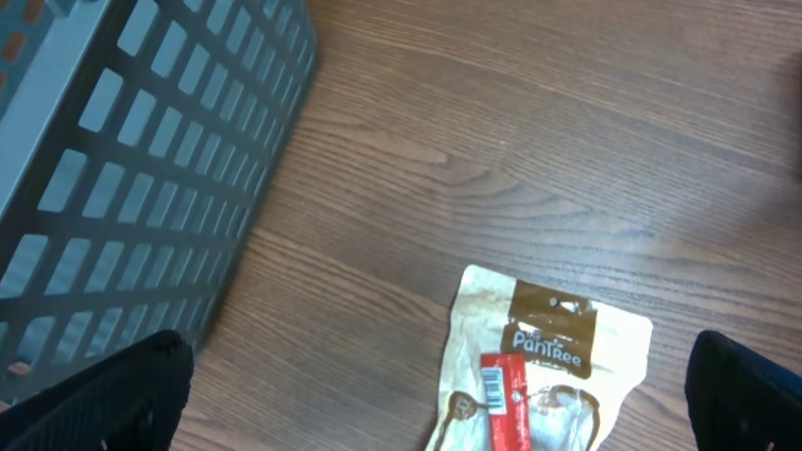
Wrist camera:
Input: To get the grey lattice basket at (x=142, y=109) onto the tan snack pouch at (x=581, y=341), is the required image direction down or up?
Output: down
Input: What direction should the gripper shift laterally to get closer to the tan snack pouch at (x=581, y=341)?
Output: right
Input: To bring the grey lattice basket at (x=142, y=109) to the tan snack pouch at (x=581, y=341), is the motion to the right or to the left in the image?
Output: right
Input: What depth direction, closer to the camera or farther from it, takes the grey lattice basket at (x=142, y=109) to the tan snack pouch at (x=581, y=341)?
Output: farther
